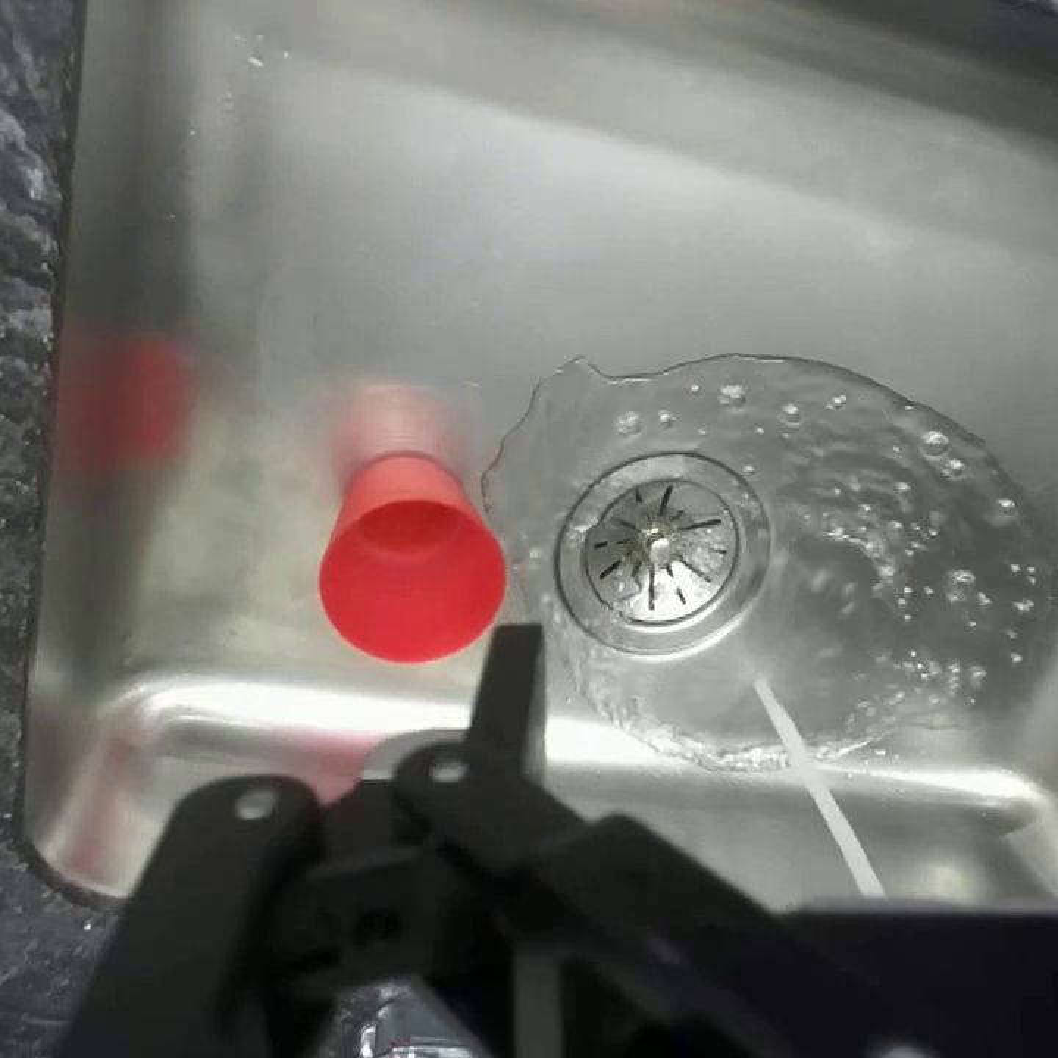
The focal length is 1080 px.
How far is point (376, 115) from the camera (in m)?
0.447
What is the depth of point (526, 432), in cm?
51.8
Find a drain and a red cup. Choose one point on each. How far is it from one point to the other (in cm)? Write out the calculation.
Drain: pixel (663, 548), depth ≈ 55.6 cm
Red cup: pixel (415, 575), depth ≈ 51.3 cm
Offset in the image plane ≈ 11.9 cm
Depth offset = 55.6 − 51.3 = 4.3 cm
Total distance = √(offset in the image plane² + depth offset²) = √(11.9² + 4.3²) = 12.7 cm
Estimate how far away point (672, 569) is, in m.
0.562
